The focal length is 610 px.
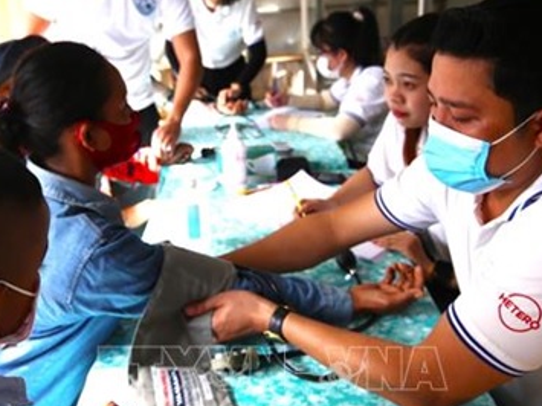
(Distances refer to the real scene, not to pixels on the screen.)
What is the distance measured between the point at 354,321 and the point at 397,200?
1.22 ft

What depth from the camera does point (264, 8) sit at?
806 centimetres

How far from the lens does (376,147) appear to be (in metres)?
2.05

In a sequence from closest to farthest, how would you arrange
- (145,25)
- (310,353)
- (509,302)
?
(509,302) < (310,353) < (145,25)

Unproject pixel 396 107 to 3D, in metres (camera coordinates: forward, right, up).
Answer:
(1.93, 0.40, 0.31)

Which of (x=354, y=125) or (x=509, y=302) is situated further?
(x=354, y=125)

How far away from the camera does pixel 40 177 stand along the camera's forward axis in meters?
1.18

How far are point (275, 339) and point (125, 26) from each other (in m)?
1.86

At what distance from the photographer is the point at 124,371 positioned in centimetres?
112

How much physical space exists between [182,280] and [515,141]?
2.20 feet

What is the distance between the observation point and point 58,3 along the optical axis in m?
2.49

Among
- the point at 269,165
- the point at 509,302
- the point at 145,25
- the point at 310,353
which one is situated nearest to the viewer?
the point at 509,302

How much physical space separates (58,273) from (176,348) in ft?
0.84

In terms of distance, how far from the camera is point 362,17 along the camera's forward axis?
10.1 feet

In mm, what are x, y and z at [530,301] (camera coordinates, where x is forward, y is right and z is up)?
(907, 383, -144)

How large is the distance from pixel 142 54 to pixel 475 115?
1979 millimetres

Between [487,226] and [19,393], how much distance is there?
830 millimetres

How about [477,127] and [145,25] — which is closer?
[477,127]

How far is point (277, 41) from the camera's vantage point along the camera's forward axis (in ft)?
27.0

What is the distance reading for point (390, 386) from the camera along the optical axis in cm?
100

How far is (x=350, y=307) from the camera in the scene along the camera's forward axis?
1.27m

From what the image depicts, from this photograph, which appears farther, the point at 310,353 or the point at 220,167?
the point at 220,167

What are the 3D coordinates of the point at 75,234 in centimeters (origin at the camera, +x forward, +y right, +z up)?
(114, -37, -6)
